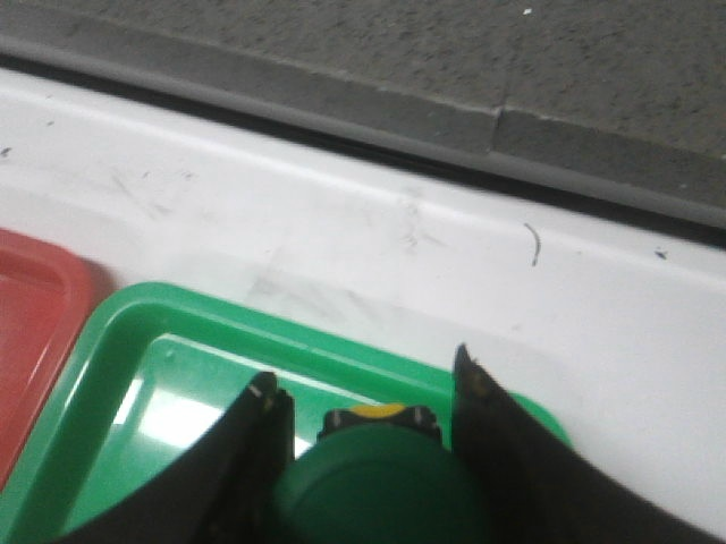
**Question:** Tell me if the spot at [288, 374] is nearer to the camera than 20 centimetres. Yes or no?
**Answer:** No.

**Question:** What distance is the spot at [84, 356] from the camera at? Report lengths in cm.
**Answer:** 29.8 centimetres.

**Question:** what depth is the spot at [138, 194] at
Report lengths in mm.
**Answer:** 357 millimetres.

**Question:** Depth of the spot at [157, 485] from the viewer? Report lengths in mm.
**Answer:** 74 millimetres.

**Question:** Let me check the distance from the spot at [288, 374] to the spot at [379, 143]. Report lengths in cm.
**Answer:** 14.7 centimetres.

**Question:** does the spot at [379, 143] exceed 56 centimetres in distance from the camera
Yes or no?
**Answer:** No.

